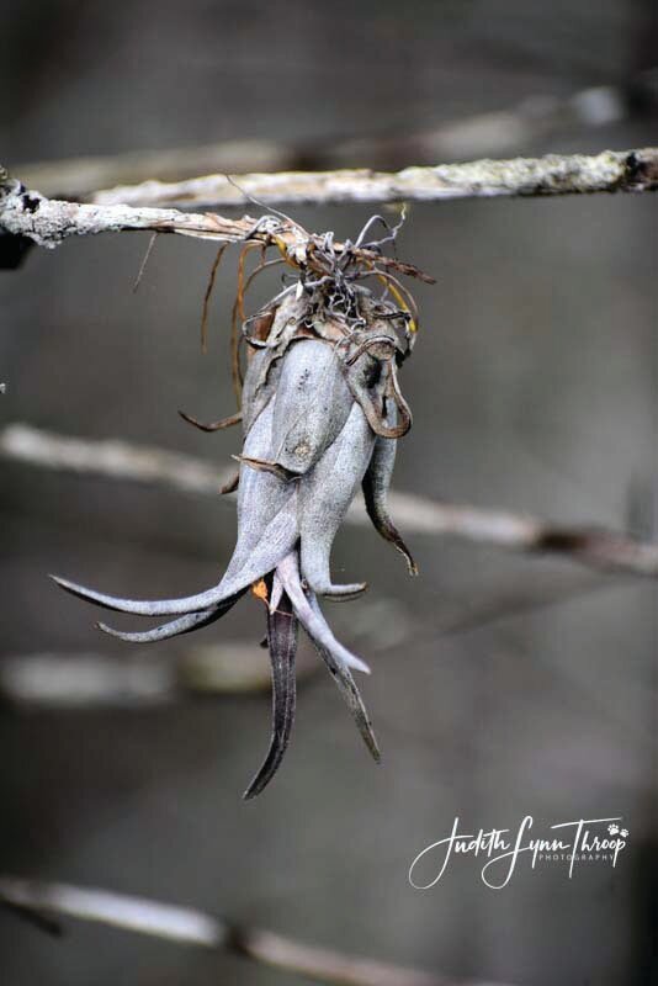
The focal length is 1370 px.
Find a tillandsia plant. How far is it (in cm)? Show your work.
Location: (306, 450)
Edges: (247, 795), (375, 218)
Span in pixels = √((375 - 247)² + (795 - 218)²) = 591 px
True span ≈ 12.5 cm
Depth = focal length · true span / span in pixels = 1370 · 12.5 / 591 = 29.0 cm
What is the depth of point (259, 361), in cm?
29.8
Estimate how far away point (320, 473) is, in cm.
29.0
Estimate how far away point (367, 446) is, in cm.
29.1
